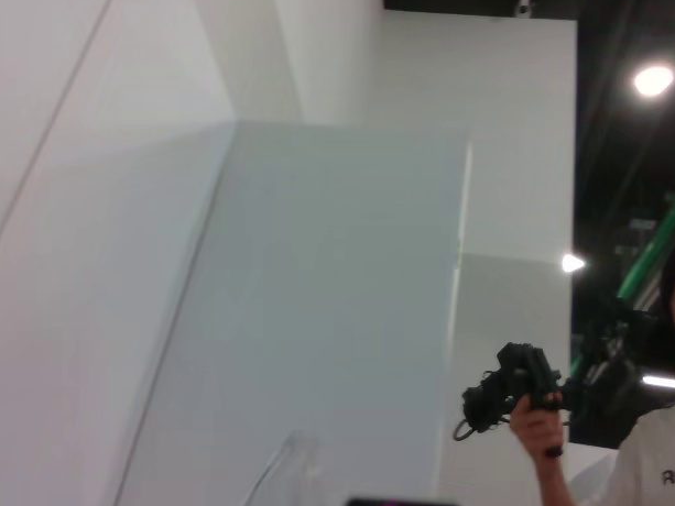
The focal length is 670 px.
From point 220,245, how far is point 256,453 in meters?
0.318

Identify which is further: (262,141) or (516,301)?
(516,301)

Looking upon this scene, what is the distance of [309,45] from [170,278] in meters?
0.996

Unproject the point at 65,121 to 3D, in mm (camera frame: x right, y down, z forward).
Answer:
(-276, -134, 683)

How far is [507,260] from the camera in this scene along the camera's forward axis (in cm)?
220.5

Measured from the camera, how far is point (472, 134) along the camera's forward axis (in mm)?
2479

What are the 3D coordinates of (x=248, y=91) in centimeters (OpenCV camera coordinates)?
(-17.4, -31.5, 131.0)

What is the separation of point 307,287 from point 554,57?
80.11 inches

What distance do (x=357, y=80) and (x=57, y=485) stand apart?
1.951 m

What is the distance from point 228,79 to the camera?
1176 millimetres

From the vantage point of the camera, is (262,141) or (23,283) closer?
(23,283)

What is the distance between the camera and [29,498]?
66.1 cm

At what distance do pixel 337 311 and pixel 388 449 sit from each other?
0.654 ft

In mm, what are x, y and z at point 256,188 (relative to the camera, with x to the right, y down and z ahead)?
(-129, -103, 1063)

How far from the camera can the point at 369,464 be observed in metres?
0.832

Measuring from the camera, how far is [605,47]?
4.238m

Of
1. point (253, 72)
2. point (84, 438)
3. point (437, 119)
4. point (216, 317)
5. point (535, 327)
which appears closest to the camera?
point (84, 438)

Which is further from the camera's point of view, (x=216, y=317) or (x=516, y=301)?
(x=516, y=301)

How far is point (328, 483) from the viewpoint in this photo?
822mm

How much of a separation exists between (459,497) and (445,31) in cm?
180.7

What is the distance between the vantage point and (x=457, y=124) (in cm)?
251.1

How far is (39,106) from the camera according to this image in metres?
0.639

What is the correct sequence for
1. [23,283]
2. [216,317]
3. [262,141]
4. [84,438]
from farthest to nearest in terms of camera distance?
1. [262,141]
2. [216,317]
3. [84,438]
4. [23,283]
